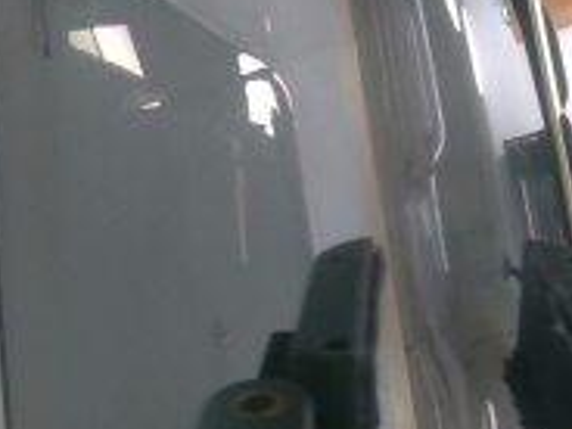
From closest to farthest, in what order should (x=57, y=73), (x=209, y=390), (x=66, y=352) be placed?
(x=66, y=352)
(x=57, y=73)
(x=209, y=390)

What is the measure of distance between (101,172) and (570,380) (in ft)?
0.48

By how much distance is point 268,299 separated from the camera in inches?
10.04

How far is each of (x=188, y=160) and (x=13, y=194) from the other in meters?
0.07

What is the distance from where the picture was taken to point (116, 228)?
0.629ft

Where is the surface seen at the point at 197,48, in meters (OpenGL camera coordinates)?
(-0.030, 0.059, -0.251)

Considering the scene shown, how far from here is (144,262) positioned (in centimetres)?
19.9

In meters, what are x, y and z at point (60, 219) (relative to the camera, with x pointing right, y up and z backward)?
(-0.054, -0.001, -0.174)

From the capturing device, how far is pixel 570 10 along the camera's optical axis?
3.60m

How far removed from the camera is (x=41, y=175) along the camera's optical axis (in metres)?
0.17

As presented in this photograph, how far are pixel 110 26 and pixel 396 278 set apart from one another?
0.15m

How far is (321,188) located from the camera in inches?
12.65

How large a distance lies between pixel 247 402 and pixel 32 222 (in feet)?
0.36

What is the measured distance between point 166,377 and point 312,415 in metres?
0.13

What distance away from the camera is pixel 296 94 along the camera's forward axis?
31.8 centimetres

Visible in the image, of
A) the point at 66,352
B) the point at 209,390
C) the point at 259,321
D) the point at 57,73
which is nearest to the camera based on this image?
the point at 66,352

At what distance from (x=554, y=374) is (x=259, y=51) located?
238mm

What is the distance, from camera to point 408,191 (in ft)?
0.31

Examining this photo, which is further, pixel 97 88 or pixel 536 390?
pixel 97 88

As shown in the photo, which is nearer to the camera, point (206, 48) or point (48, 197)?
point (48, 197)

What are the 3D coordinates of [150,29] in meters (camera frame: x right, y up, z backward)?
(-0.042, 0.059, -0.228)

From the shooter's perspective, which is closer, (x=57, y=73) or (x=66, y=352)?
(x=66, y=352)

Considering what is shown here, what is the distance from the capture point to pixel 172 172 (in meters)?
0.22
